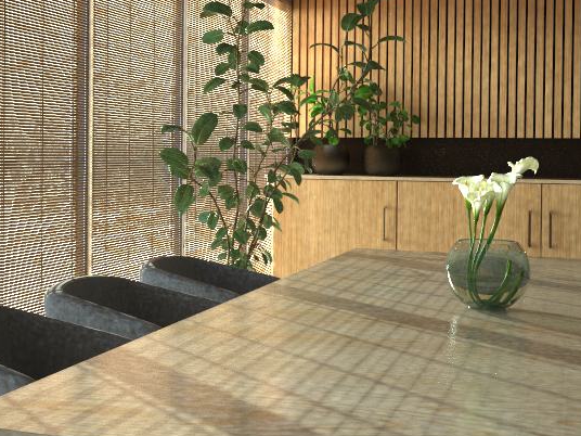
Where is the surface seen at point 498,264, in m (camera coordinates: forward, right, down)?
(3.42, 0.71, 0.16)

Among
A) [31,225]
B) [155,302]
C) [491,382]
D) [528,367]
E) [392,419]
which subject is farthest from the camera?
[31,225]

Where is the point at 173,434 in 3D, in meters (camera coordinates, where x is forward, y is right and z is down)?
(1.89, -0.23, 0.42)

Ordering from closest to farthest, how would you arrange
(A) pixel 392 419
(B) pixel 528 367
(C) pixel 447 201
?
(A) pixel 392 419 < (B) pixel 528 367 < (C) pixel 447 201

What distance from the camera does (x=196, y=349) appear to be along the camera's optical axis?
2694 mm

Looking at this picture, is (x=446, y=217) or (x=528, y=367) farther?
(x=446, y=217)

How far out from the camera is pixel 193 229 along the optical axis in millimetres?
7263

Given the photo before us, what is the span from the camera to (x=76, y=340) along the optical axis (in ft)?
10.9

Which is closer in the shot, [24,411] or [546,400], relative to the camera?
[24,411]

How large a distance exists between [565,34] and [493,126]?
40.9 inches

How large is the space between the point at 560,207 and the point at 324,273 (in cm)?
458

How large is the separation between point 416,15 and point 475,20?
548mm

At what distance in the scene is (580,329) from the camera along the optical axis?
3.19m

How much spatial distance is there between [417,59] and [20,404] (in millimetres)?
7734

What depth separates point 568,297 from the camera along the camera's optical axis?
3.88m

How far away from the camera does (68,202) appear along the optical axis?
5397 millimetres

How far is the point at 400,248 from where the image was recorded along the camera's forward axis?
8886 millimetres

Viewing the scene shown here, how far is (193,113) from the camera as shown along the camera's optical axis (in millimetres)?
7186

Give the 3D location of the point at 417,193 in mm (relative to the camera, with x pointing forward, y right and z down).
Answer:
(8815, 1138, -225)

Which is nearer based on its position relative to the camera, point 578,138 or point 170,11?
point 170,11

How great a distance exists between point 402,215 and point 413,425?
6.91m

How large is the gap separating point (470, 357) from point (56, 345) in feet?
4.77

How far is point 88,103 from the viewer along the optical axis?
5.62 metres
